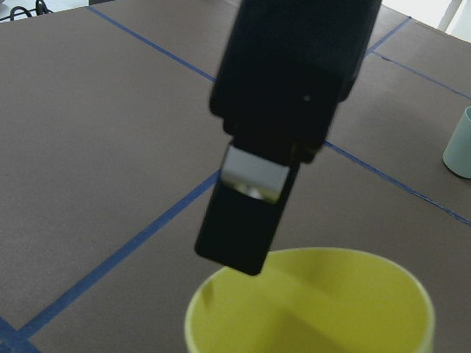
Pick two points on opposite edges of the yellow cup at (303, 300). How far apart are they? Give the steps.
Physical size ≈ 9.7 cm
Edge pixels: (191, 300), (429, 300)
Apparent size = 429 - 191 = 238 px
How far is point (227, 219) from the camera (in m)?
0.12
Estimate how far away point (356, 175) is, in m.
0.52
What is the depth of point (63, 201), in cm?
36.7
